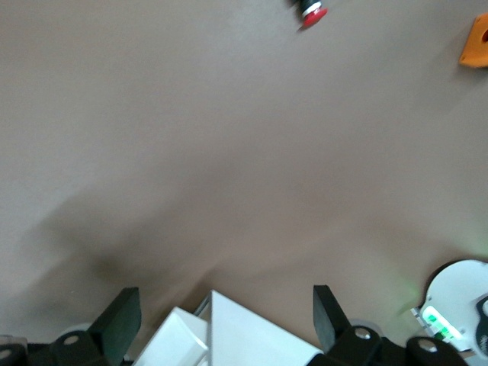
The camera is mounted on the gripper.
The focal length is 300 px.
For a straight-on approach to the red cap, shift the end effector 4.5 inches right and 10.7 inches up.
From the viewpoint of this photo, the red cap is 16.6 inches away.
